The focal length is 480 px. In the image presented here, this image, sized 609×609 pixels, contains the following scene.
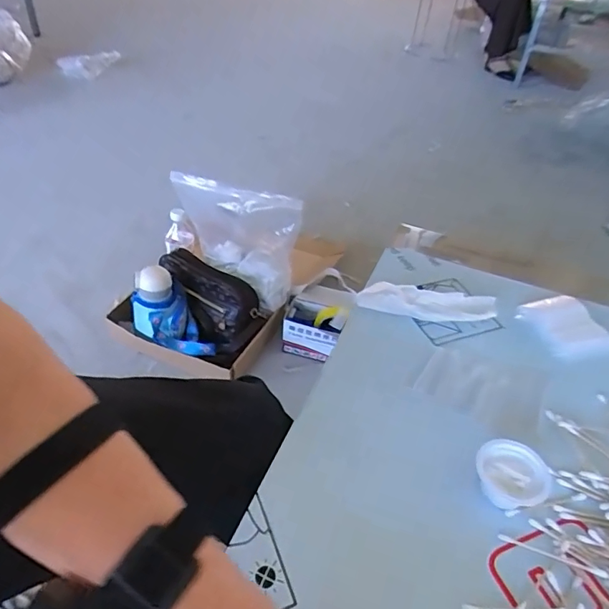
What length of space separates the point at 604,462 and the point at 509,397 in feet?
0.293

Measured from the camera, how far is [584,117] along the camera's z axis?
7.452 ft

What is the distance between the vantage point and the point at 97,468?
249 mm

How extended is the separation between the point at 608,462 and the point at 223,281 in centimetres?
76.7

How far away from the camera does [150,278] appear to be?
3.147 feet

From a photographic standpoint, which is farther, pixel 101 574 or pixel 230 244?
pixel 230 244

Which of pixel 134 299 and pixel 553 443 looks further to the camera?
pixel 134 299

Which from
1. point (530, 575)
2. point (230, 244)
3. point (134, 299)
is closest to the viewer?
point (530, 575)

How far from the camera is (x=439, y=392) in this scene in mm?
451

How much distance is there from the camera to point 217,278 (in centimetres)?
102.1

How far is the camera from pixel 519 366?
48.3 centimetres

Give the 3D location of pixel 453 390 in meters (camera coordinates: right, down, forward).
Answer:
(0.140, 0.081, 0.451)

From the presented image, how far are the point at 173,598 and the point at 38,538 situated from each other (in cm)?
7.8

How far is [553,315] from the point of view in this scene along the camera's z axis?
20.98 inches

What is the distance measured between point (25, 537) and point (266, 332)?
32.76 inches

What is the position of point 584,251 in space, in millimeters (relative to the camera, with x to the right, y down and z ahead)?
(915, -172, 1568)

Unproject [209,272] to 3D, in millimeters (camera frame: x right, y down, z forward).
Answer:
(-204, -69, 1035)

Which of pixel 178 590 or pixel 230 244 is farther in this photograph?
pixel 230 244

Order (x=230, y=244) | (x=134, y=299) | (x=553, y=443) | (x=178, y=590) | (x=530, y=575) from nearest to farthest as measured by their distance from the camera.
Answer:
(x=178, y=590), (x=530, y=575), (x=553, y=443), (x=134, y=299), (x=230, y=244)

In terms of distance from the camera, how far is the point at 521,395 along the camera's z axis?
18.03 inches

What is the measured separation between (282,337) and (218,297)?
17.2cm

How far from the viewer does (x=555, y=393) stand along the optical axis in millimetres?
460

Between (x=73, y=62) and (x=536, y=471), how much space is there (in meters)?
2.470
